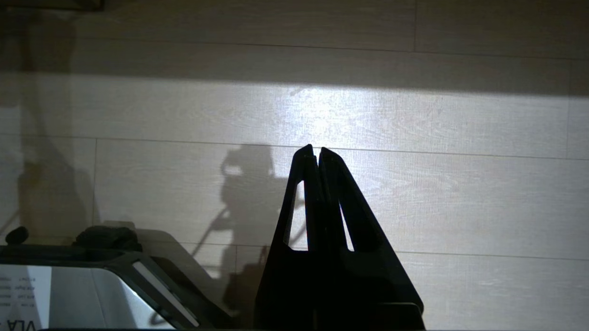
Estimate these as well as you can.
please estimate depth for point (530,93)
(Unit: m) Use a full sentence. Point (530,93) appears at a camera distance of 0.575 m.
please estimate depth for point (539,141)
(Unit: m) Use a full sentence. Point (539,141) appears at a camera distance of 0.575 m.
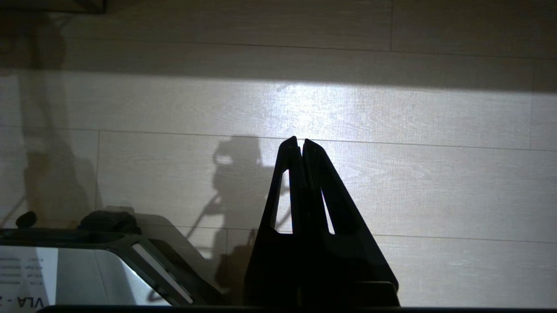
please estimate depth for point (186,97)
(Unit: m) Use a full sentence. Point (186,97) appears at a camera distance of 0.578 m.
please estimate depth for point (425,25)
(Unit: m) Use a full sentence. Point (425,25) appears at a camera distance of 0.571 m.
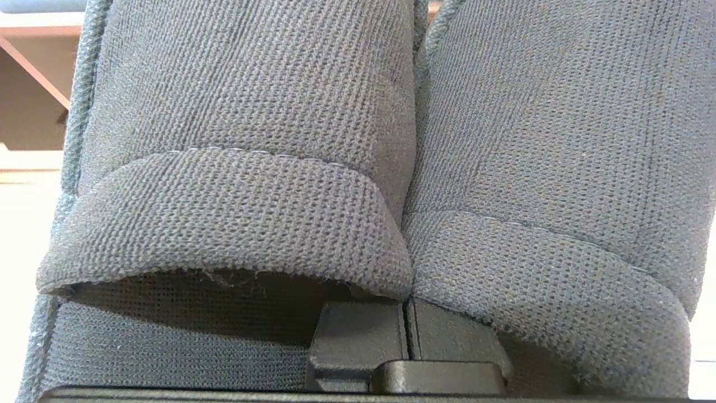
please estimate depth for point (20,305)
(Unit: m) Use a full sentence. Point (20,305) appears at a camera distance of 0.750 m.
